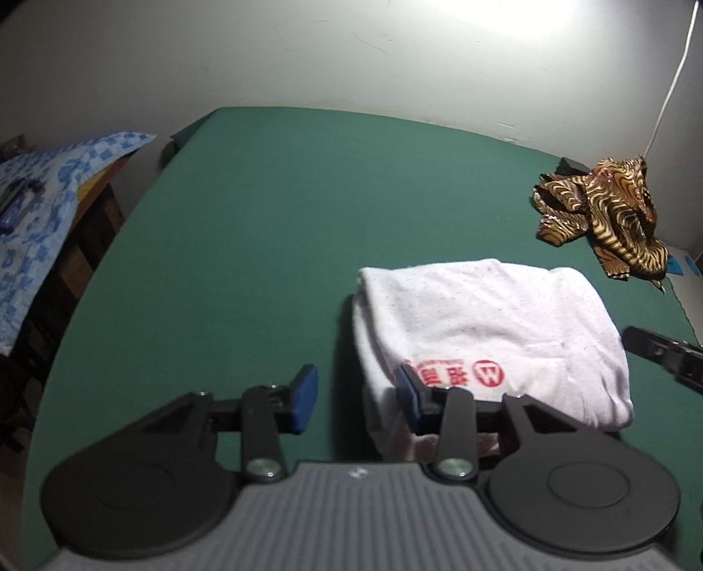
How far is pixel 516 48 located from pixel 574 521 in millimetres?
641

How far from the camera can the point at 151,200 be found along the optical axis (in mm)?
365

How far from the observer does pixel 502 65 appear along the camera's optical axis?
1.434 feet

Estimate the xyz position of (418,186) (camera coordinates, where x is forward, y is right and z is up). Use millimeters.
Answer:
(356, 65, 121)

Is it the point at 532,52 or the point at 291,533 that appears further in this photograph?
the point at 532,52

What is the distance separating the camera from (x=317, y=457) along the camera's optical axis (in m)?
0.18

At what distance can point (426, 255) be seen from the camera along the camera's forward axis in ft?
0.95

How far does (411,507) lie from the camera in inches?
1.95

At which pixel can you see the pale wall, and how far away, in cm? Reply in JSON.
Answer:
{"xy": [308, 53], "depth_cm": 43.0}

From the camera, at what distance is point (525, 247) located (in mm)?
297

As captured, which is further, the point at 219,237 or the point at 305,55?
the point at 305,55

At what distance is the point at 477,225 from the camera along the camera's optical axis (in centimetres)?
31.6

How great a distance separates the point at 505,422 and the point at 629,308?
0.911 ft

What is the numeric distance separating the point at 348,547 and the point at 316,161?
41.6 centimetres

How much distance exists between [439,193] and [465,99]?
0.970 feet

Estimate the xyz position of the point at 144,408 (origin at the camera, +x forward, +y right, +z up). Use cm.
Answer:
(19.5, -16.3, -8.6)

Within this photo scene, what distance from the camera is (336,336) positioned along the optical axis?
0.24m

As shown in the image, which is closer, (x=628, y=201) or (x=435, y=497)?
(x=435, y=497)

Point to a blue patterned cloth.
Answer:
[40,207]
